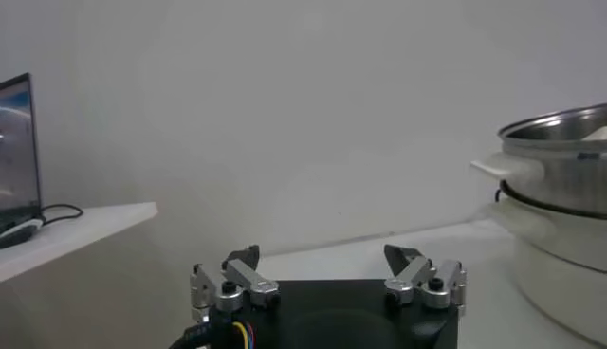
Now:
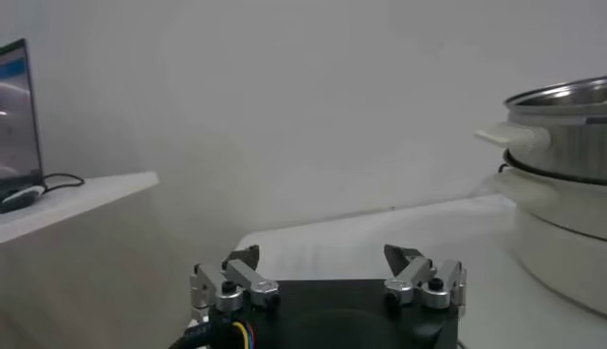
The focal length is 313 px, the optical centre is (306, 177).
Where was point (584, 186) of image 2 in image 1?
[581, 218]
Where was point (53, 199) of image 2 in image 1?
[52, 233]
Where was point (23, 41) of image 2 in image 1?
[27, 75]
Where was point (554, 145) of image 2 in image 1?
[549, 178]
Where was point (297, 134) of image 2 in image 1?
[295, 161]
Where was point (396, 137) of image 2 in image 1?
[394, 164]
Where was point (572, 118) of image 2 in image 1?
[564, 152]
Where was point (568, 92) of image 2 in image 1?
[558, 121]
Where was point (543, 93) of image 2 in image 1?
[535, 122]
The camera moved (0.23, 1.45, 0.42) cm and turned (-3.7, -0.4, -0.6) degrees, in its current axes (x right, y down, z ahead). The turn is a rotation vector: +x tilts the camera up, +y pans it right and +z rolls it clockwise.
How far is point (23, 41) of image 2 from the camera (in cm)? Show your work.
Match in image 1: (27, 75)
Lens distortion: small
Corrected for the turn = (27, 75) rotated by (3.7, 0.4, 0.6) degrees = (26, 50)
Shift in y = 50 - 41 = 9 px, too small to triangulate
Depth: about 50.8 cm
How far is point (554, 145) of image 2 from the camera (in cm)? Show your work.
Match in image 1: (549, 178)
Lens distortion: small
Corrected for the turn = (549, 178) rotated by (3.7, 0.4, 0.6) degrees = (553, 160)
Shift in y = 160 - 145 = 15 px
Pixels from centre = 160 - 177 = -17 px
Depth = (focal length * move down - pixels from centre * move ahead) / shift = (313 * 1.45 - (-17) * 0.42) / 15 = (453.85 - (-7.14)) / 15 = 460.99 / 15 = 30.7 cm
